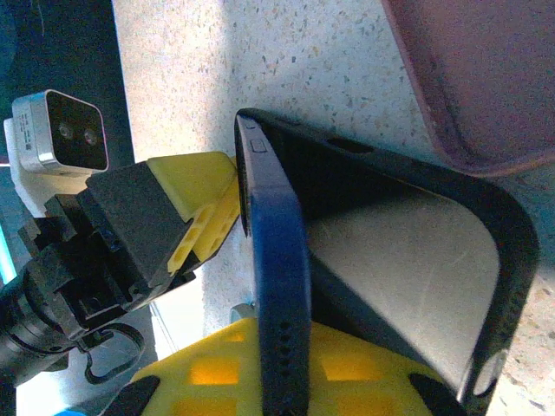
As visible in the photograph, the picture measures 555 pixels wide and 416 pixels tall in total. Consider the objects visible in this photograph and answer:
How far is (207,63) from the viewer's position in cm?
22.4

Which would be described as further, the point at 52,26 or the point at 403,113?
the point at 52,26

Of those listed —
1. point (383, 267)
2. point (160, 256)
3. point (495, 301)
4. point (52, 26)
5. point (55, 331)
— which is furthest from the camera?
point (52, 26)

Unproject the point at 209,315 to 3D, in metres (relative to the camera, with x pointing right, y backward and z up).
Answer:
(-0.068, -0.335, -0.103)

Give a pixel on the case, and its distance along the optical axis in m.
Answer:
(389, 178), 0.089 m

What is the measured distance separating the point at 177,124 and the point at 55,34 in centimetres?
35.4

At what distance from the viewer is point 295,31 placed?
141 millimetres

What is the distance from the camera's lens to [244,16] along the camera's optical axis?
0.569 feet

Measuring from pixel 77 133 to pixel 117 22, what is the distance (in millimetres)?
348

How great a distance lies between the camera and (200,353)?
0.072 metres

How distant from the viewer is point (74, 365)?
0.646 meters

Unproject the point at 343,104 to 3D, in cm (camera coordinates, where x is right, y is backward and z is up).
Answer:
(2.4, -12.6, 4.0)

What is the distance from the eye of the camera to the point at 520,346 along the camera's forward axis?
8.8 cm

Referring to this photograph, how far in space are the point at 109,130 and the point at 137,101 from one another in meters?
0.172

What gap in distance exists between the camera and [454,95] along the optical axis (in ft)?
0.287

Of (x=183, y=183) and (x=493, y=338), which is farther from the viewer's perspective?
(x=183, y=183)

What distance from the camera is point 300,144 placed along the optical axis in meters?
0.129

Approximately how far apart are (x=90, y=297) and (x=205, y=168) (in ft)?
0.268
